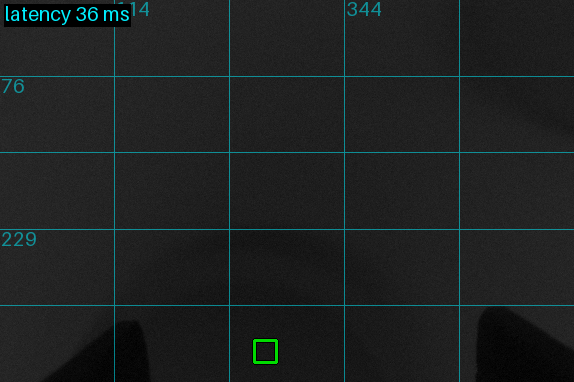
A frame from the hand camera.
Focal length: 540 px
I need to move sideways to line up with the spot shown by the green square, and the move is 0.9 in to the left.
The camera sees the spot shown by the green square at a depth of 11.6 in.
